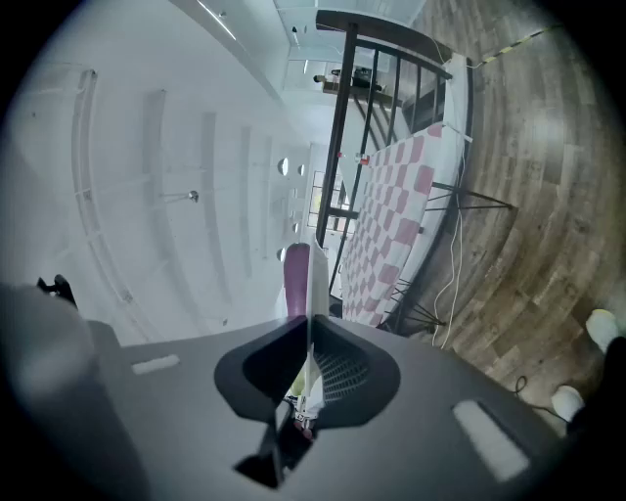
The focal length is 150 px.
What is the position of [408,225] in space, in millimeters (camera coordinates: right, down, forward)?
(325, -77, 453)

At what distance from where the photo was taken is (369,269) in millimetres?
710

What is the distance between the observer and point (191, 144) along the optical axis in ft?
7.113

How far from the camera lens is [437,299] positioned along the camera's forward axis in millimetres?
966

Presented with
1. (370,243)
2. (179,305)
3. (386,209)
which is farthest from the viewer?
(179,305)

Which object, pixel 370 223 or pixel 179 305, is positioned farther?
pixel 179 305

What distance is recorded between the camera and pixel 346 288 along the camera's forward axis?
1088mm

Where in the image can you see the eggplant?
[294, 278]

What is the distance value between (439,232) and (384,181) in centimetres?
81.9

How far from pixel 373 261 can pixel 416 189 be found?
0.375 metres

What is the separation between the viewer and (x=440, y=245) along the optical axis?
3.327 ft

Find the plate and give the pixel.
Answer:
(316, 278)

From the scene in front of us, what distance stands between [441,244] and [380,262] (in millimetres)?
887

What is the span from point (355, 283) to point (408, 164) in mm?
699

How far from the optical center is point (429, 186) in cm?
38.0

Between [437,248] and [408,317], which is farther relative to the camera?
[408,317]

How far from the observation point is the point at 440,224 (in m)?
0.991

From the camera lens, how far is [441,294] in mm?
942

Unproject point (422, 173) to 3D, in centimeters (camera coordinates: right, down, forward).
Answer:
(34.4, -23.6, 37.7)
